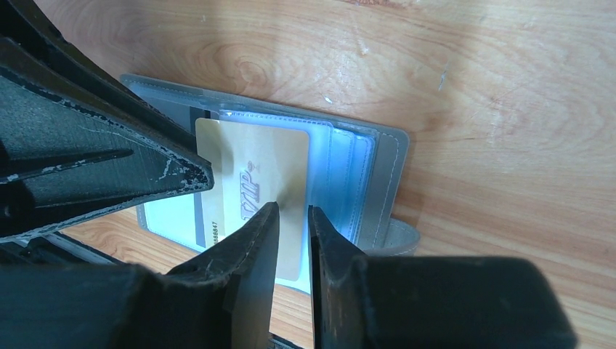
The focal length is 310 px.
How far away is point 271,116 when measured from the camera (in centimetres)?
14.0

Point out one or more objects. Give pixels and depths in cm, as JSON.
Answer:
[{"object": "tan-gold credit card", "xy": [269, 156], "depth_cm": 14.5}, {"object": "holder", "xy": [381, 174], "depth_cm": 13.3}]

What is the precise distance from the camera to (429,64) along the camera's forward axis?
11.5 centimetres

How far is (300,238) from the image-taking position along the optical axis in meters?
0.158

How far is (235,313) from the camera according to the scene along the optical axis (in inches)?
2.57

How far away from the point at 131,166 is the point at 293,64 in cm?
8.1

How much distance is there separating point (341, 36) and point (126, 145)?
0.315 ft

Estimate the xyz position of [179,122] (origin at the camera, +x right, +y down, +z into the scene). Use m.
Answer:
(-0.066, -0.026, 0.164)

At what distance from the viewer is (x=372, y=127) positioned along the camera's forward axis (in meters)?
0.130

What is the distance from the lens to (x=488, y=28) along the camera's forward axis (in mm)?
104

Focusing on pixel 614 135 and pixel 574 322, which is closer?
pixel 614 135

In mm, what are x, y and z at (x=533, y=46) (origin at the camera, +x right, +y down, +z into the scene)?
(75, -41, 101)

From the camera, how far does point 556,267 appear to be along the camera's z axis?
0.405 ft

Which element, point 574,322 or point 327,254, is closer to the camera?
point 327,254

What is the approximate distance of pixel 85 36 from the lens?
178 mm

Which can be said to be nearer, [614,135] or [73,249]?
[614,135]

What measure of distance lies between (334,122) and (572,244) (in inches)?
4.08

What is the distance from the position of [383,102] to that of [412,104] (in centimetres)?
1.1
